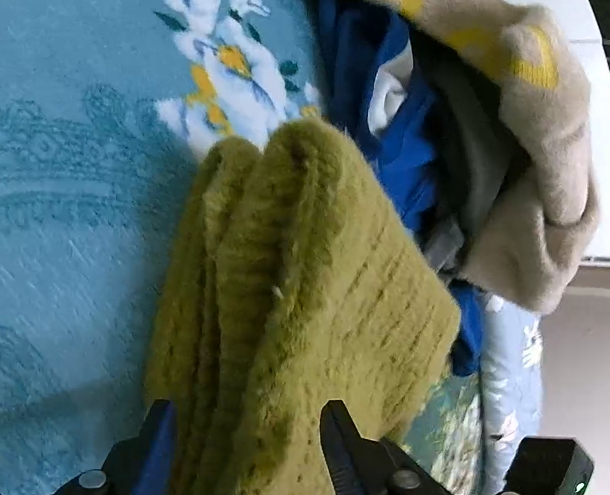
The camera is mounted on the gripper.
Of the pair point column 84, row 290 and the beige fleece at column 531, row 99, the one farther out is the beige fleece at column 531, row 99.
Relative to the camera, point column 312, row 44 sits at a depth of 26 centimeters.
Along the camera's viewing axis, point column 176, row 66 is 17 centimeters out.
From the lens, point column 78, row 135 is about 12 centimeters away.
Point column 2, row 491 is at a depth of 8 centimeters.
